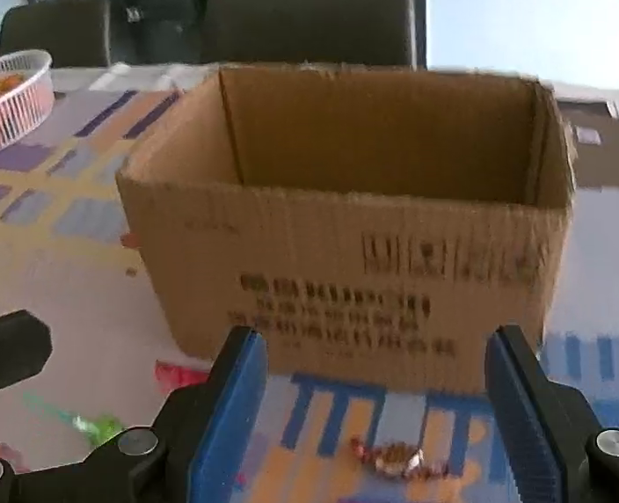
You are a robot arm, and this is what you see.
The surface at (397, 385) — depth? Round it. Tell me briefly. Somewhere near 0.31 m.
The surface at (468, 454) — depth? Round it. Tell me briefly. Somewhere near 0.28 m.
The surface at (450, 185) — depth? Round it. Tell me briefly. Somewhere near 0.36 m.
